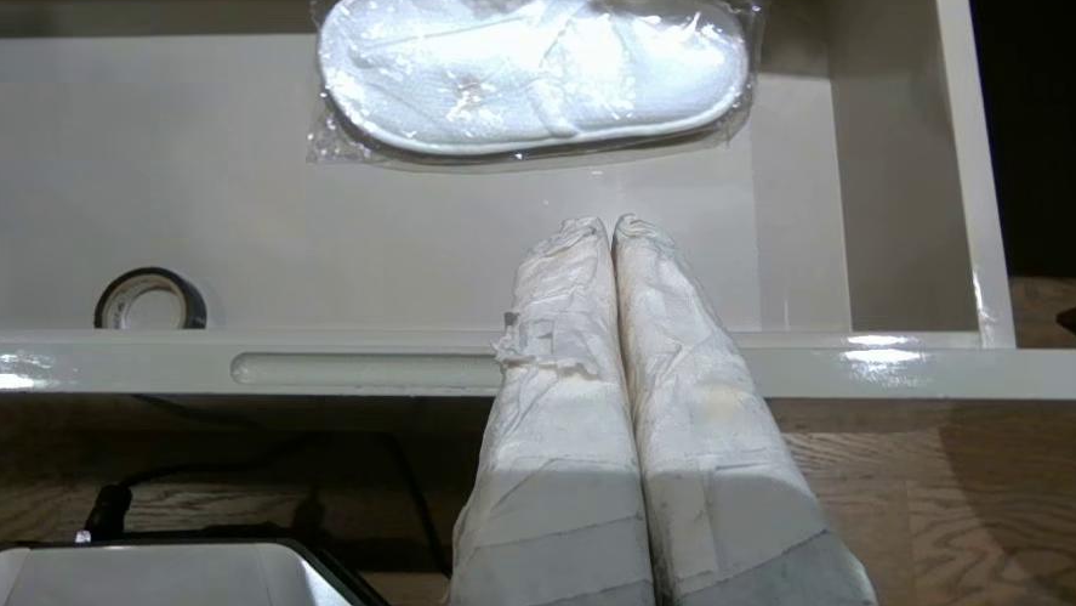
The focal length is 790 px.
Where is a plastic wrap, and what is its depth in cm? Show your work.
Location: (497, 60)
Endpoints: (318, 56), (759, 47)
Apparent size = √((759 − 318)² + (56 − 47)²) = 441 px
Physical size ≈ 28.4 cm
Depth = focal length × physical size ÷ apparent size = 790 × 28.4 ÷ 441 = 50.9 cm
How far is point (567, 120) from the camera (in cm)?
50.0
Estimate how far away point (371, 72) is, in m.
0.503
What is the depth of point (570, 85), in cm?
49.9
